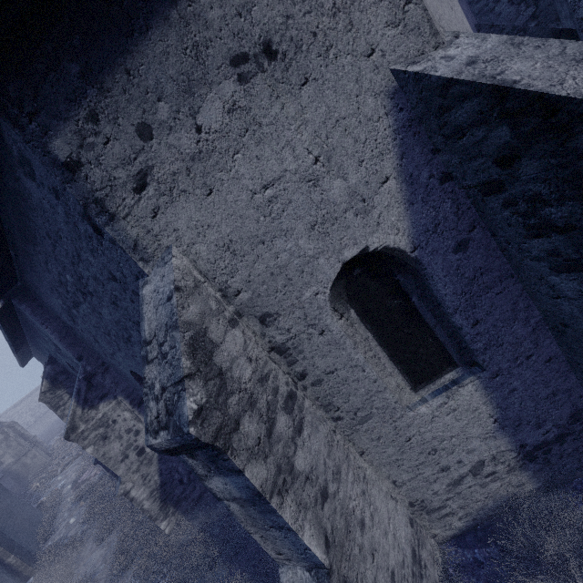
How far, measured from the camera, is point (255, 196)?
2725mm

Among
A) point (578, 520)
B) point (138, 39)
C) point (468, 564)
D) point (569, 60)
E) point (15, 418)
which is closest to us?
point (569, 60)

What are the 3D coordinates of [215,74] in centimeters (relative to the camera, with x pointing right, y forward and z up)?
(-64, 245, 182)

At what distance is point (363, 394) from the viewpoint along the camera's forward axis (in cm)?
335

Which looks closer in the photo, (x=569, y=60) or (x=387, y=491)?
(x=569, y=60)

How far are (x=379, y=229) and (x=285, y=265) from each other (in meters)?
0.97

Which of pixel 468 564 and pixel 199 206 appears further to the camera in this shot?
pixel 468 564

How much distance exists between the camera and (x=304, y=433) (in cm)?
295

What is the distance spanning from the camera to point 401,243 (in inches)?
112

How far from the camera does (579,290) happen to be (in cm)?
255

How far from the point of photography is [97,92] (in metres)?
2.49

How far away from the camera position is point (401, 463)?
363 centimetres

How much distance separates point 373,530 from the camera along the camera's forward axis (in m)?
3.07

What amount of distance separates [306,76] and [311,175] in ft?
2.56

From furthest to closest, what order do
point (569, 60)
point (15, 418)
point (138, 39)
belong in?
point (15, 418) > point (138, 39) > point (569, 60)

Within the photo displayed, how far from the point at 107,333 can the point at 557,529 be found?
6.91 metres

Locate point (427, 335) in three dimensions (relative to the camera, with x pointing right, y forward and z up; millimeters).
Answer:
(1517, 3246, -492)

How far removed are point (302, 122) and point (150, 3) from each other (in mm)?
1477

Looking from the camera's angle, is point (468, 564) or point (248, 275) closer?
point (248, 275)

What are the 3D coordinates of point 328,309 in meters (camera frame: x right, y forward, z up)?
(0.39, 3.05, -0.19)

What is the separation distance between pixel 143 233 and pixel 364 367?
2688 mm

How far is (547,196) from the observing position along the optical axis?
7.37ft

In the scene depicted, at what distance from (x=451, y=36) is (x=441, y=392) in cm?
345
